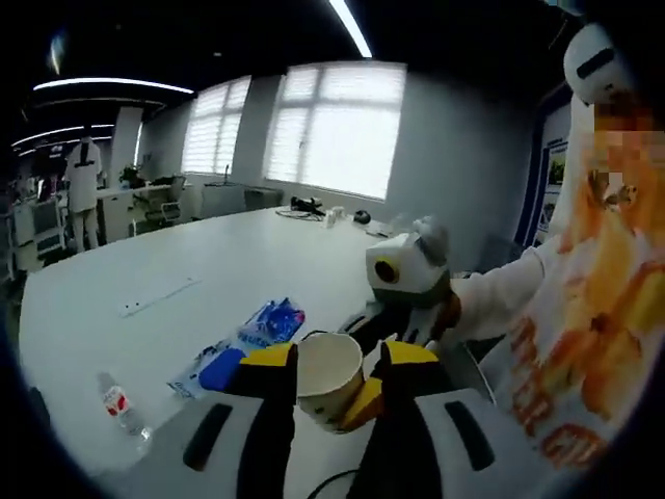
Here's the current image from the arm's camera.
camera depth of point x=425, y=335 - 170 millimeters.
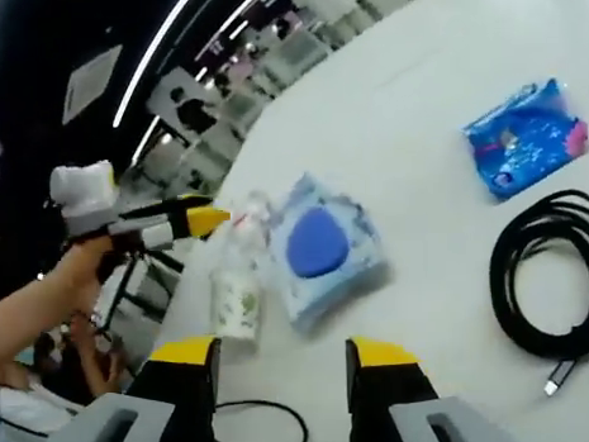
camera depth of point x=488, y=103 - 232 millimeters.
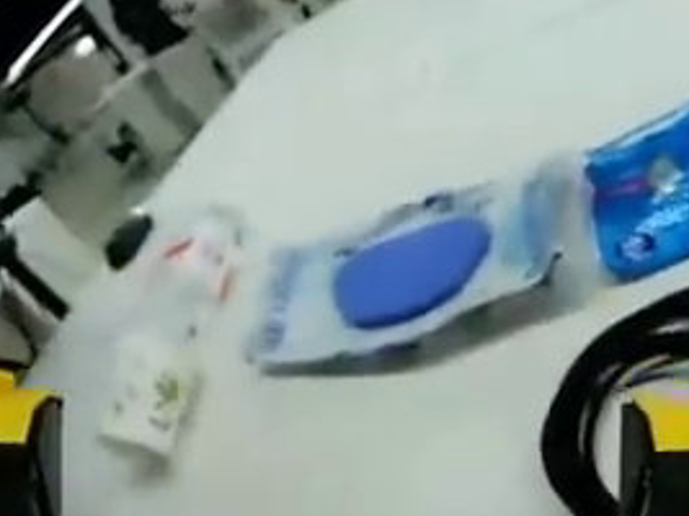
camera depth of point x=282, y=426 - 314 millimeters.
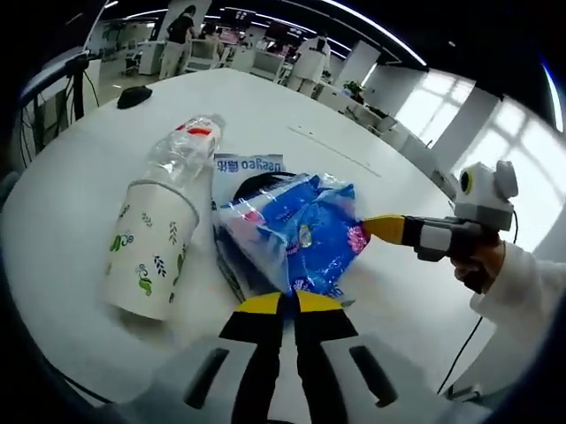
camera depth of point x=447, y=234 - 122 millimeters.
